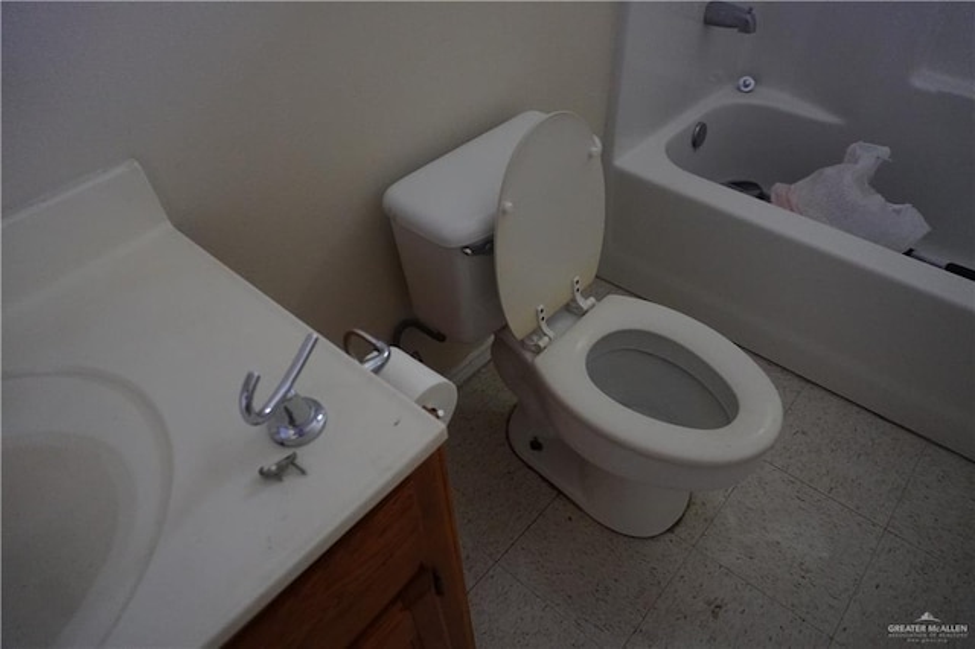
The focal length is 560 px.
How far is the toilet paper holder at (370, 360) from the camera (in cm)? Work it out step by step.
Edges: (343, 335), (387, 363)
Physical size ≈ 5.5 cm
Apparent size = √((387 - 343)² + (363 - 335)²) = 52 px
Depth = focal length · physical size / apparent size = 560 · 5.5 / 52 = 59.2 cm
